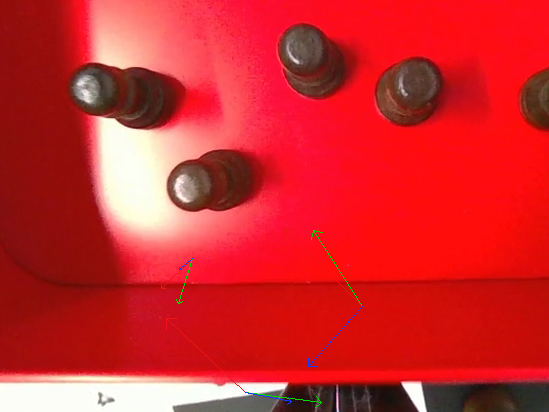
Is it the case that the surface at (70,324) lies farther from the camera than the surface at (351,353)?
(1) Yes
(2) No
1

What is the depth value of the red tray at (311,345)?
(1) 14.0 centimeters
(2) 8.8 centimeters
2

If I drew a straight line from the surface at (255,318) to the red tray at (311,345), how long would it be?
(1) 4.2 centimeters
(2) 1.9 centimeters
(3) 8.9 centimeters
2

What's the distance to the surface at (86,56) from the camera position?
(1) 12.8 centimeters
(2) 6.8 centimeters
1

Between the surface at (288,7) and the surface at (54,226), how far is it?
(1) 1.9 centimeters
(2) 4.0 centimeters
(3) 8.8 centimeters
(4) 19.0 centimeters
3

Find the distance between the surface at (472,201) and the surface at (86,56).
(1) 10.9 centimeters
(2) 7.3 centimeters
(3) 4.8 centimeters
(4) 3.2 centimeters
1

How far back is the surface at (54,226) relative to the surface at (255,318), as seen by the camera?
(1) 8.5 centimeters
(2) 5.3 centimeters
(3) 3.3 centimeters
3

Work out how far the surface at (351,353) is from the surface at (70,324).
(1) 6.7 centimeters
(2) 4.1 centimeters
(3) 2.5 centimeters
1

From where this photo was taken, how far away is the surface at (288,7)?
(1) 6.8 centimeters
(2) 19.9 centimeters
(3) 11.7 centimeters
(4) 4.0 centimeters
3

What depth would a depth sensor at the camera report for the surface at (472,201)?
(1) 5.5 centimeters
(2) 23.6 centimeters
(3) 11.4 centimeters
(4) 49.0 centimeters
3

